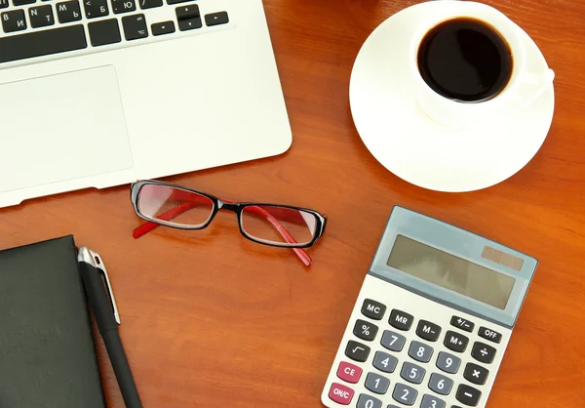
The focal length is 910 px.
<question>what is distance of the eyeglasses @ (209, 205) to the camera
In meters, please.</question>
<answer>0.615m.</answer>
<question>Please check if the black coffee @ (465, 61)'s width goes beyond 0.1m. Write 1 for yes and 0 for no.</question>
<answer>0</answer>
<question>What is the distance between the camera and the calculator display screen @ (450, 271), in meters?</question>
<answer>0.592m.</answer>
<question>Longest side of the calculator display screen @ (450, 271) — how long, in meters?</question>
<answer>0.081m.</answer>
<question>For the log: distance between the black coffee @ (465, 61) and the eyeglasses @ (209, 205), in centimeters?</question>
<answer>19.3cm.</answer>
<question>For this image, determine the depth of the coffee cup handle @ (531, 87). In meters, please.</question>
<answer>0.570m.</answer>
